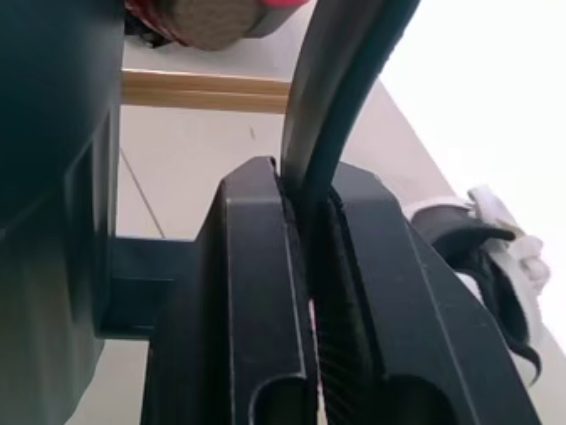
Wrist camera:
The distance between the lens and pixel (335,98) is 0.068 metres.
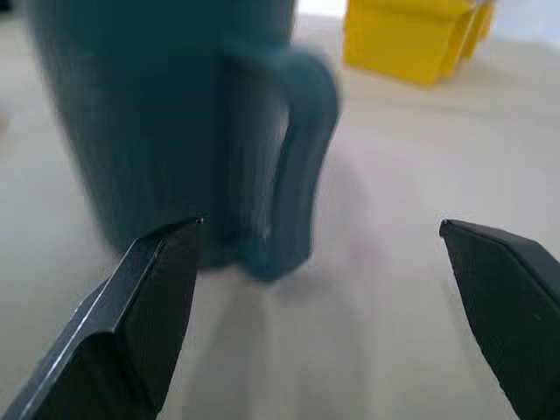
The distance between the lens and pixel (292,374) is 0.105 metres.
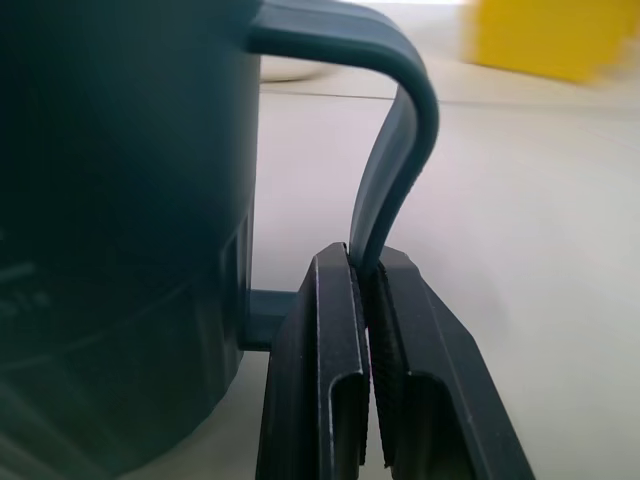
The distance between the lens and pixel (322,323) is 0.063 metres.
